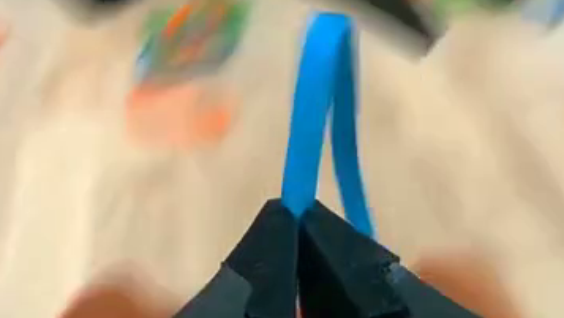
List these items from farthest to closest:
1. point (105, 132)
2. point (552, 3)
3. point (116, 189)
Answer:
point (552, 3), point (105, 132), point (116, 189)

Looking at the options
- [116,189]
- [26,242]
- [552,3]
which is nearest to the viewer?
[26,242]

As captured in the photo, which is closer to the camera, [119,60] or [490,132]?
[490,132]

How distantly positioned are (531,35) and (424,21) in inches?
11.32

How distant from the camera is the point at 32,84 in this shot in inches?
13.51

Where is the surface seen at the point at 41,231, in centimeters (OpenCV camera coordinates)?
(-12.6, 3.8, 26.2)

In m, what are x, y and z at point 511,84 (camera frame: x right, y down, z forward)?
(0.148, -0.049, 0.342)

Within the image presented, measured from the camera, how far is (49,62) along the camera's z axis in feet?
1.181

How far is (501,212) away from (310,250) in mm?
215

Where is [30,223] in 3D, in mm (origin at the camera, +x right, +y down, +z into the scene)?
(-134, 35, 265)

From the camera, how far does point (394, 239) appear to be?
0.856 ft

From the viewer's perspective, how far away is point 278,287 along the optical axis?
2.70 inches

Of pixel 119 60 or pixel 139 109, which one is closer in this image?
pixel 139 109

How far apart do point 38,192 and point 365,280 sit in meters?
0.255

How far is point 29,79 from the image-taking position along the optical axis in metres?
0.347

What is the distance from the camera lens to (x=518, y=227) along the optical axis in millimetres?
266

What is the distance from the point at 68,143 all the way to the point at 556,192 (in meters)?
0.279

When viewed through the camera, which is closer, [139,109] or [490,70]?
[139,109]

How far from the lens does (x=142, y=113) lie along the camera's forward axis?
32.3 cm

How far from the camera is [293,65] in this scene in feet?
1.167

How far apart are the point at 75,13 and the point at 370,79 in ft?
0.804

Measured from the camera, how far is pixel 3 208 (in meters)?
0.272

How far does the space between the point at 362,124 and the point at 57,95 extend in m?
0.203
